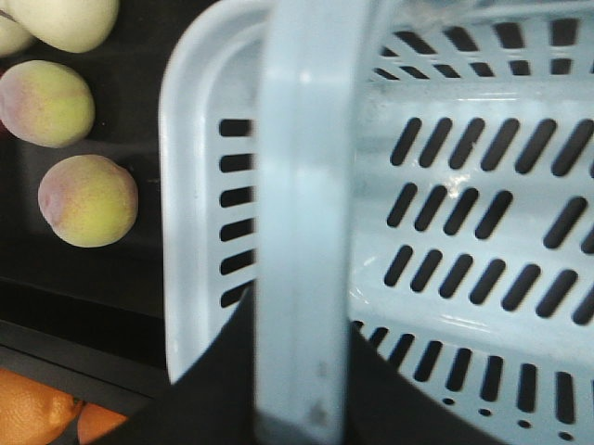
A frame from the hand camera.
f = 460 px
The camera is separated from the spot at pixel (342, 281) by 0.069m.
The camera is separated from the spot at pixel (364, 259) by 0.305m.
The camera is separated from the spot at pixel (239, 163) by 0.209m.
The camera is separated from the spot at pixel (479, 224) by 0.269m.
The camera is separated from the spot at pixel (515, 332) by 0.274m.
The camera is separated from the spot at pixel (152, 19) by 0.388m.
